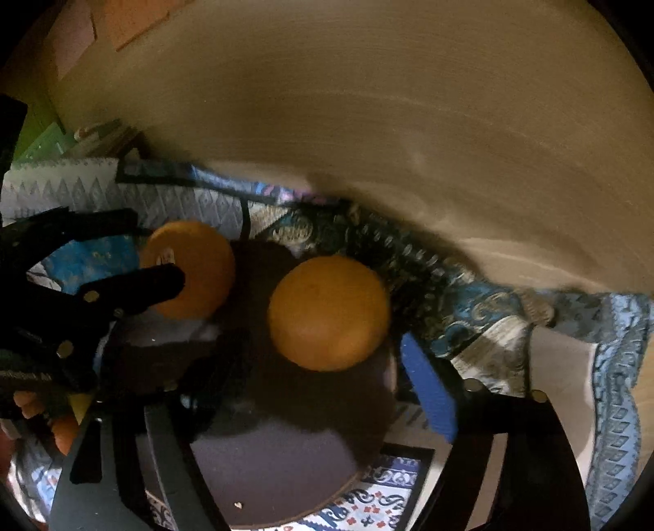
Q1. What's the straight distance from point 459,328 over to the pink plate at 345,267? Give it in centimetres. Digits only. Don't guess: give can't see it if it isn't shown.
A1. can't see it

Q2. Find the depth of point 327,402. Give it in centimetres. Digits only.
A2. 12.2

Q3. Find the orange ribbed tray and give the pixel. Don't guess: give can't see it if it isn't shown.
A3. can't see it

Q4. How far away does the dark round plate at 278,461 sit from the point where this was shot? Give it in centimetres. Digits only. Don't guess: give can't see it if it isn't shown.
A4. 10.0

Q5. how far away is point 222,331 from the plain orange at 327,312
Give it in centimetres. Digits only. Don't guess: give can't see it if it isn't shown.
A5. 8.6

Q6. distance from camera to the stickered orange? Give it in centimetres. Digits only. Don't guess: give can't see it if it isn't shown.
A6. 13.6

